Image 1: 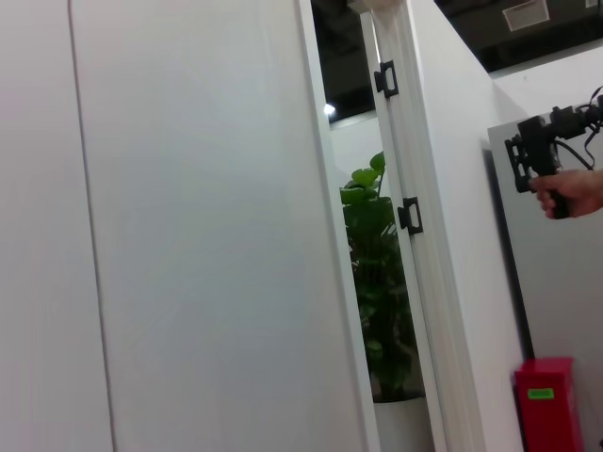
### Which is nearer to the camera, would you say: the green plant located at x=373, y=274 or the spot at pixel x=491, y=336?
The spot at pixel x=491, y=336

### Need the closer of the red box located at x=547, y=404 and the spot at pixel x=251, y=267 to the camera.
The spot at pixel x=251, y=267

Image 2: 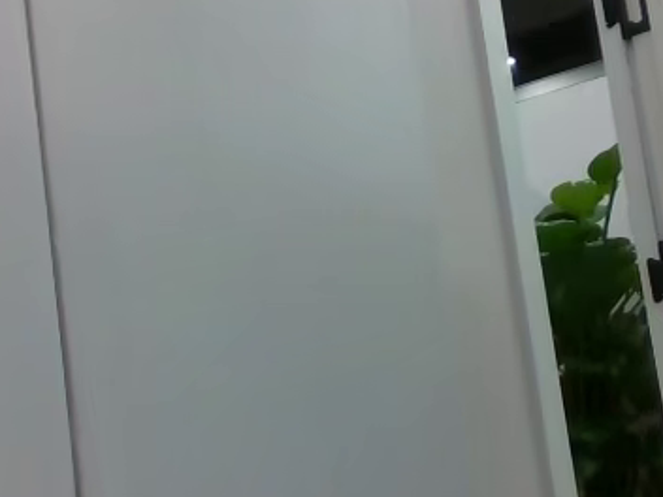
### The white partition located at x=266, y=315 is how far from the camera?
Roughly 0.72 meters

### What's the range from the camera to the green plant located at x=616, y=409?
Roughly 2.81 meters

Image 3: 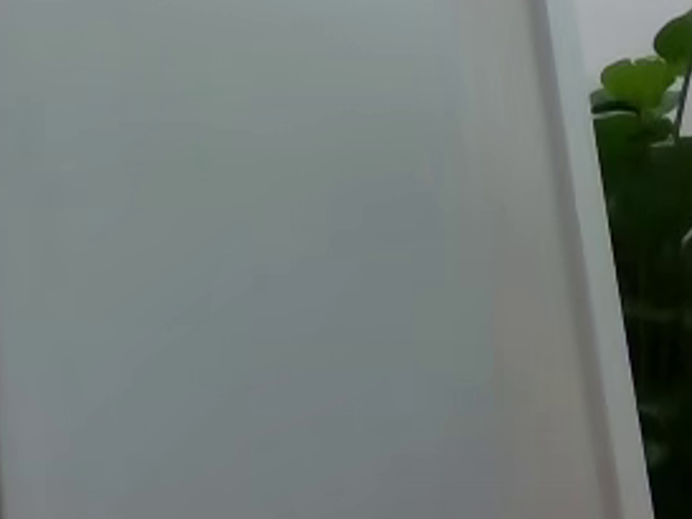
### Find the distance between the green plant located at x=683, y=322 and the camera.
Roughly 2.87 meters

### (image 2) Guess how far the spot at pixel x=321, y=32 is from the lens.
Roughly 0.84 meters

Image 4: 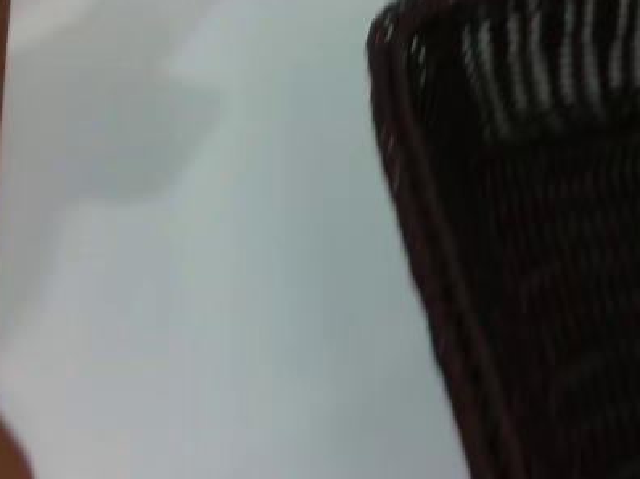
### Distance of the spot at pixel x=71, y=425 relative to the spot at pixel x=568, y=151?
Roughly 0.24 meters

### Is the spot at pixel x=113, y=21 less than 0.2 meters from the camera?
No

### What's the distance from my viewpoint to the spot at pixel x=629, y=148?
Roughly 0.43 meters

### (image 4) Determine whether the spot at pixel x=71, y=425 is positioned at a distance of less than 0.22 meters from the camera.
No

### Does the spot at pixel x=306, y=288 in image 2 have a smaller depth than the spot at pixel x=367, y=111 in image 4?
No

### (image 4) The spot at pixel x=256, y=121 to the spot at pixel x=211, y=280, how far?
Roughly 0.09 meters

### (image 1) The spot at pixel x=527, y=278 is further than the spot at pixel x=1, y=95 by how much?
Roughly 2.22 meters

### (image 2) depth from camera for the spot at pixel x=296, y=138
Roughly 0.79 meters

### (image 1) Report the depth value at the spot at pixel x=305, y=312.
Roughly 0.95 meters

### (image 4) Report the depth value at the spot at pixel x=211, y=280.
Roughly 0.42 meters

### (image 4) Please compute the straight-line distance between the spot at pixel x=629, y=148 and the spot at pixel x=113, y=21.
Roughly 0.27 meters

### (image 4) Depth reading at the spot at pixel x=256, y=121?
Roughly 0.46 meters

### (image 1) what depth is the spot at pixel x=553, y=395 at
Roughly 2.44 meters

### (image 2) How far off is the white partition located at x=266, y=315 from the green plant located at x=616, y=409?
Roughly 2.25 meters

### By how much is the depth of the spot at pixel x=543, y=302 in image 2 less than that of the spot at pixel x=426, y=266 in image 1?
0.73 meters

